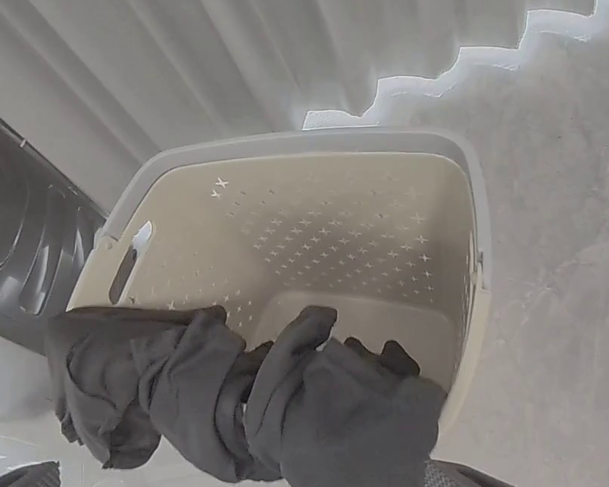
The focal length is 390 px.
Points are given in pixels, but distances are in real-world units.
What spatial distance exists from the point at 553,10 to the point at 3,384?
1465 millimetres

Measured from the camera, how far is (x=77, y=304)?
367 millimetres

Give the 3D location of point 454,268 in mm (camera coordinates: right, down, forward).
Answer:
(167, 26, 429)

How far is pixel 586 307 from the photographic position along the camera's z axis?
0.52 m

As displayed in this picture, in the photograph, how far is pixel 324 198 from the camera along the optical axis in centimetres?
44.3

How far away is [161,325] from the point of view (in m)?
0.36

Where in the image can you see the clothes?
(242, 398)

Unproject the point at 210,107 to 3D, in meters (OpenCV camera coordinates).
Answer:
(-0.202, -0.307, 0.836)

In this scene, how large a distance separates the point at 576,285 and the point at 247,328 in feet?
1.72

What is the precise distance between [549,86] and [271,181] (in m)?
0.71

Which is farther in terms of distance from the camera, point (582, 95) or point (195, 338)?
point (582, 95)

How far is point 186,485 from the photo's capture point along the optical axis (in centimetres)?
56.2

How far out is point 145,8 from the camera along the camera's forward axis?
2.076 ft

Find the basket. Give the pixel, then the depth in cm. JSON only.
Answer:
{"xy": [301, 215], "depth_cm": 48.6}

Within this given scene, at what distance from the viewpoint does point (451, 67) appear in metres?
0.85

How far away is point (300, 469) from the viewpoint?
8.53 inches

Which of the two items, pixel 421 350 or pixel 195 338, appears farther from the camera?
pixel 421 350

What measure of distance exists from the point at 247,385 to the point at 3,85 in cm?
71.8

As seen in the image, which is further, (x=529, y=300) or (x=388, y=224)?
(x=529, y=300)
